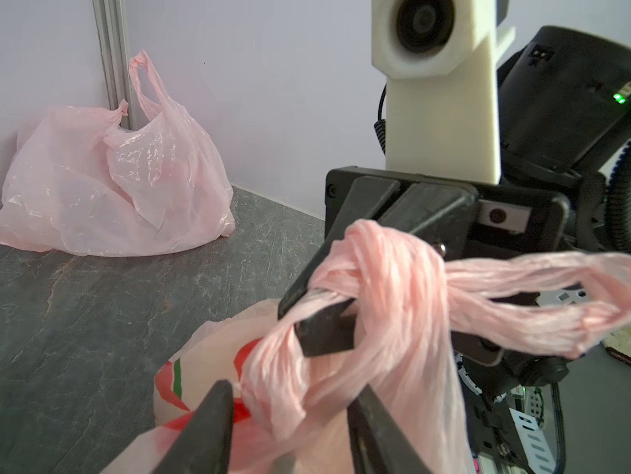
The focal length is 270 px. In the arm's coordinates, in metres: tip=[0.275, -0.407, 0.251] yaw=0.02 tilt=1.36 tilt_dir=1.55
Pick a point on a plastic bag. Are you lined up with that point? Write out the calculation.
Plastic bag: at (420, 297)
Where the gripper would land if it went straight down: (285, 395)
Error right in the image: about 0.026 m
Error up in the image: about 0.004 m
Image right, in the arm's axes = (cos(yaw), sin(yaw)) = (cos(0.02), sin(0.02)) = (1.000, 0.020)
Image up, in the arm's axes = (-sin(yaw), cos(yaw)) = (-0.020, 1.000)
Move = error right * image right + error up * image up = 0.026 * (1.000, 0.020) + 0.004 * (-0.020, 1.000) = (0.026, 0.005) m
Goal = tip + move = (0.275, -0.407) + (0.026, 0.005) = (0.301, -0.402) m
Length of the move = sqrt(0.026^2 + 0.005^2) = 0.026 m
Lined up (within 0.02 m)? 0.026 >= 0.02, so no
